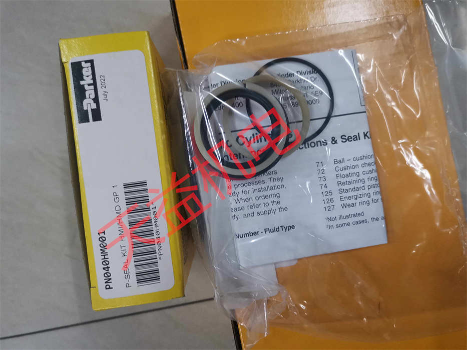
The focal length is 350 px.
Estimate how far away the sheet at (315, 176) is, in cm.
16.6
